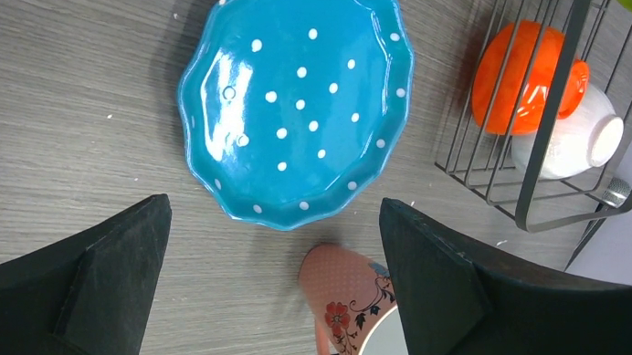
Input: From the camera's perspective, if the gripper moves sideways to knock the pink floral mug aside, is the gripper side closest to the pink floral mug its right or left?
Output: Right
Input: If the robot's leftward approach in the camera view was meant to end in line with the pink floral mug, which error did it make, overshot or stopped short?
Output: Overshot
